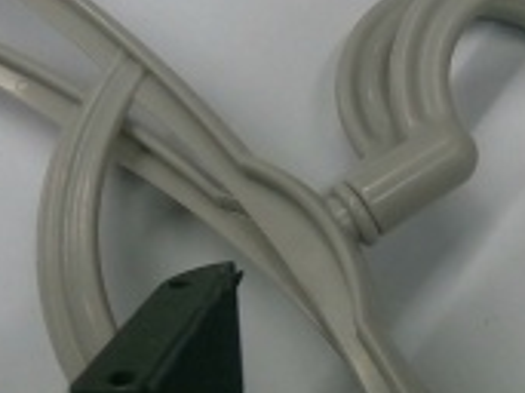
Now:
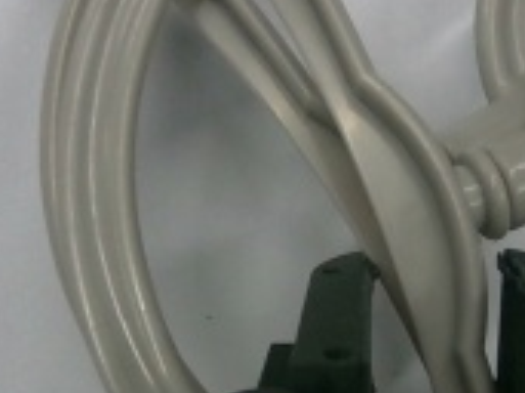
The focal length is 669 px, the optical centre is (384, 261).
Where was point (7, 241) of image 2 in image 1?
[32, 374]
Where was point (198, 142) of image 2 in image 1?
[162, 259]
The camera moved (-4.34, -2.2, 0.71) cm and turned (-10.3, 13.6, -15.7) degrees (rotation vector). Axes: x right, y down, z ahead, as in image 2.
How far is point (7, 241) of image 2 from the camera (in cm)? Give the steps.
Same point in image 1: (32, 374)
Lens distortion: small
Corrected for the turn = (32, 374) rotated by (10.3, -13.6, 15.7) degrees = (-207, 122)
Disparity in x = -207 − 7 = -214 px
Pixels from centre = -207 − 384 = -591 px
Depth = (focal length × move right − pixels from centre × move ahead) ÷ disparity = (669 × (-4.34) − (-591) × 0.71) ÷ (-214) = (-2903.46 − (-419.61)) ÷ (-214) = -2483.85 ÷ (-214) = 11.6 cm
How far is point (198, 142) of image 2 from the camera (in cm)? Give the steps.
Same point in image 1: (162, 259)
Lens distortion: small
Corrected for the turn = (162, 259) rotated by (10.3, -13.6, 15.7) degrees = (-12, 37)
Disparity in x = -12 − 198 = -210 px
Pixels from centre = -12 − 384 = -396 px
Depth = (focal length × move right − pixels from centre × move ahead) ÷ disparity = (669 × (-4.34) − (-396) × 0.71) ÷ (-210) = (-2903.46 − (-281.16)) ÷ (-210) = -2622.3 ÷ (-210) = 12.5 cm
